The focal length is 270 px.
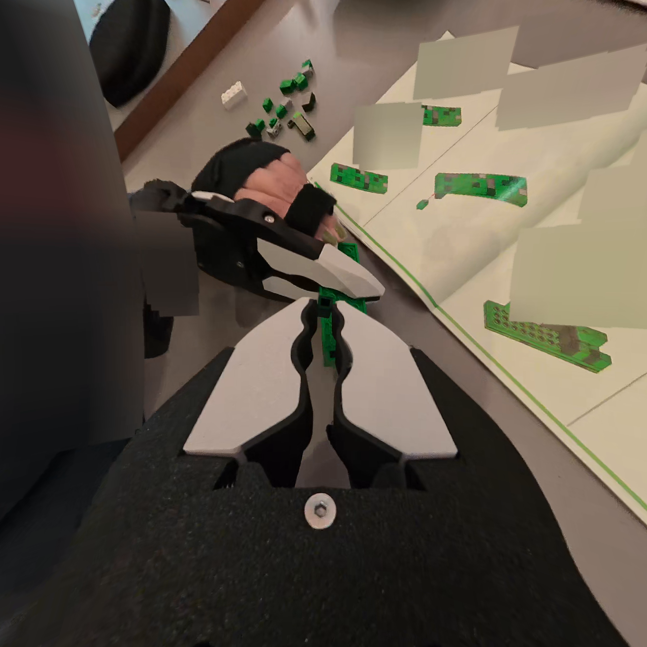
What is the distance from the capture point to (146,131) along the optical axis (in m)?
0.436

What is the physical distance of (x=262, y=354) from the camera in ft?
0.301

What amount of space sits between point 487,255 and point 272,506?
0.204 m

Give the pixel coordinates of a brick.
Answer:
[324,304]

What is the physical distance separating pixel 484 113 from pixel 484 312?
16.3 cm

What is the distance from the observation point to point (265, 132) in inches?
12.70

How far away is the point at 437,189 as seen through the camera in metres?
0.210

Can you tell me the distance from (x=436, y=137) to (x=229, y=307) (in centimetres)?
24.7

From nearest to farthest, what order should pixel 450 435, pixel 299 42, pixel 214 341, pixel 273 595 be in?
pixel 273 595 → pixel 450 435 → pixel 214 341 → pixel 299 42

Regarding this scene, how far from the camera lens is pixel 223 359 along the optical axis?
0.090 m

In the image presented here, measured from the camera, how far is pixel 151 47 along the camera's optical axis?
39.3 cm

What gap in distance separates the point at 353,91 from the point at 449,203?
18.2 cm

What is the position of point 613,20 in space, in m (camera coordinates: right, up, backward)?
(0.208, 0.218, -0.195)

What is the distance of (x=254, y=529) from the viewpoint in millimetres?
47

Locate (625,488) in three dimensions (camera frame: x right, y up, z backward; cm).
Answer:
(15.8, -8.7, -14.2)

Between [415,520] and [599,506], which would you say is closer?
[415,520]

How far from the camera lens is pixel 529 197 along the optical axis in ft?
0.583

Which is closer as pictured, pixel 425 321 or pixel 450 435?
pixel 450 435
